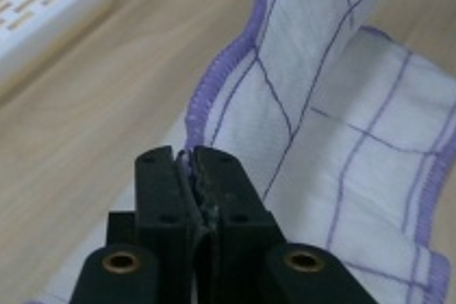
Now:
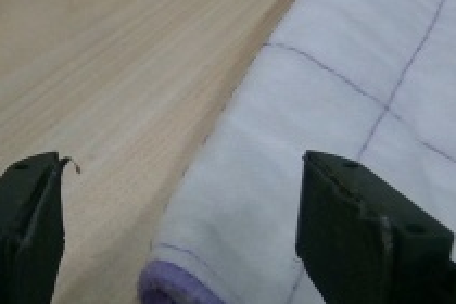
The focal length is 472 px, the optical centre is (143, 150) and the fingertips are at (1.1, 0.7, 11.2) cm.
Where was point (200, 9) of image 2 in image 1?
[114, 147]
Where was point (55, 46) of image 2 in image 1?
[8, 187]
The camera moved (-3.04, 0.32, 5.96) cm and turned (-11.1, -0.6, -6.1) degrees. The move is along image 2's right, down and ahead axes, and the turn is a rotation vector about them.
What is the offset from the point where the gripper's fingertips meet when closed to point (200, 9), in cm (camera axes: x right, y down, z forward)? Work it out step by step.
In image 1: (114, 147)
Lens distortion: small
Without the rotation = (114, 147) rotated by (11.1, 0.6, 6.1) degrees = (124, 52)
Shift in x = 124 − 200 = -76 px
Pixels from centre = 124 − 143 = -19 px
Depth = (focal length × move right − pixels from centre × move ahead) ÷ shift = (472 × (-3.04) − (-19) × 5.96) ÷ (-76) = (-1434.88 − (-113.24)) ÷ (-76) = -1321.64 ÷ (-76) = 17.4 cm
Right of the camera = (x − centre x) × depth ÷ focal length = (200 − 143) × 17.4 ÷ 472 = 2.1 cm
Down from the camera = (y − centre y) × depth ÷ focal length = (9 − 150) × 17.4 ÷ 472 = -5.2 cm
From the fingertips = (right, down, depth) − fingertips = (2.1, -5.2, 17.4) − (1.1, 0.7, 11.2) = (1.0, -5.9, 6.2) cm
Between the fingers? no
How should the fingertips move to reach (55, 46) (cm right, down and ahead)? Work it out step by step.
In image 1: (8, 187)
Lens distortion: small
Without the rotation = (8, 187) rotated by (11.1, 0.6, 6.1) degrees = (14, 81)
Shift in x = 14 − 55 = -41 px
Pixels from centre = 14 − 143 = -129 px
Depth = (focal length × move right − pixels from centre × move ahead) ÷ shift = (472 × (-3.04) − (-129) × 5.96) ÷ (-41) = (-1434.88 − (-768.84)) ÷ (-41) = -666.04 ÷ (-41) = 16.2 cm
Right of the camera = (x − centre x) × depth ÷ focal length = (55 − 143) × 16.2 ÷ 472 = -3.0 cm
Down from the camera = (y − centre y) × depth ÷ focal length = (46 − 150) × 16.2 ÷ 472 = -3.6 cm
From the fingertips = (right, down, depth) − fingertips = (-3.0, -3.6, 16.2) − (1.1, 0.7, 11.2) = (-4.1, -4.3, 5.0) cm
Between the fingers? no
